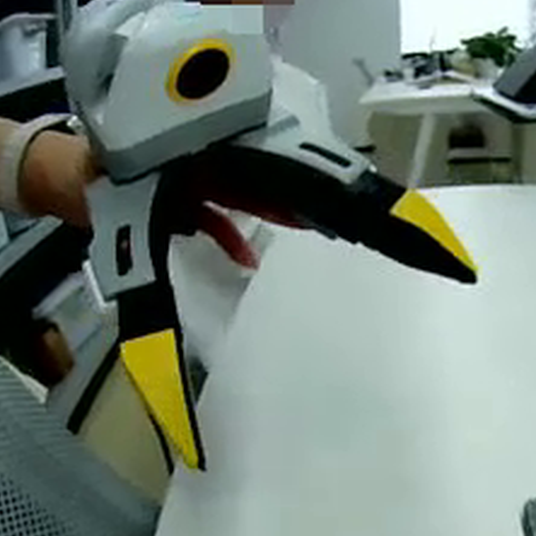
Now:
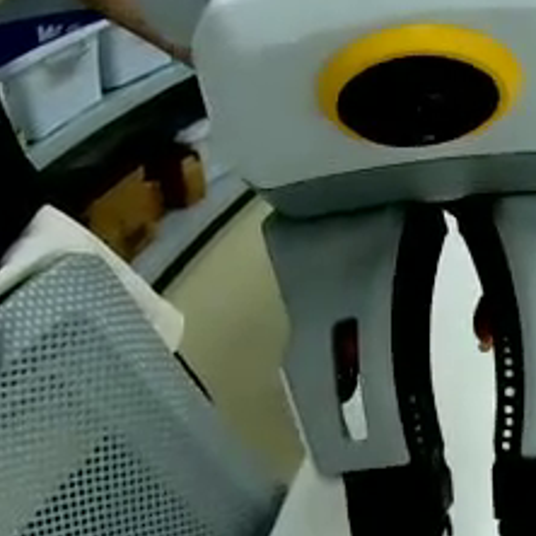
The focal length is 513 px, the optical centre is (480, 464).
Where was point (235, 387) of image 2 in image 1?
hidden
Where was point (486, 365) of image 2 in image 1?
[314, 356]
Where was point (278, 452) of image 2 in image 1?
out of view
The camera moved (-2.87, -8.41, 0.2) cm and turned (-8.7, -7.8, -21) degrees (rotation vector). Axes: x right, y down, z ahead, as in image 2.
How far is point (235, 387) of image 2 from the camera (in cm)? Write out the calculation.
In image 1: hidden, so can't triangulate
Estimated depth: about 120.2 cm
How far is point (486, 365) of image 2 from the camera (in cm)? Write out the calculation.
In image 1: (314, 356)
Lens distortion: too large to triangulate
Estimated depth: about 30.9 cm
